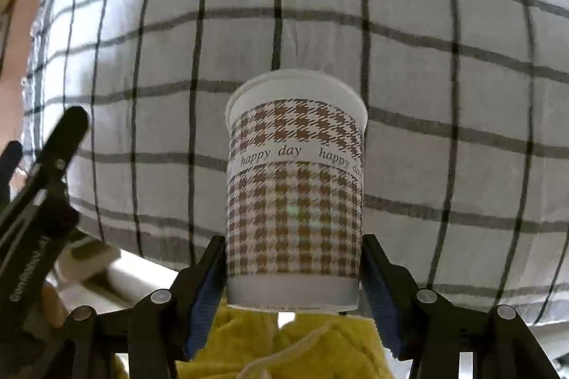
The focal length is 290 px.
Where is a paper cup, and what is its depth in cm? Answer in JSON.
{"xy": [294, 125], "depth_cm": 9.9}
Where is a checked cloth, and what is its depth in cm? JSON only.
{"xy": [472, 8], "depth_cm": 13.6}
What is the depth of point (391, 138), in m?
0.16
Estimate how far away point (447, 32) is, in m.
0.14
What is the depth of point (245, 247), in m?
0.09
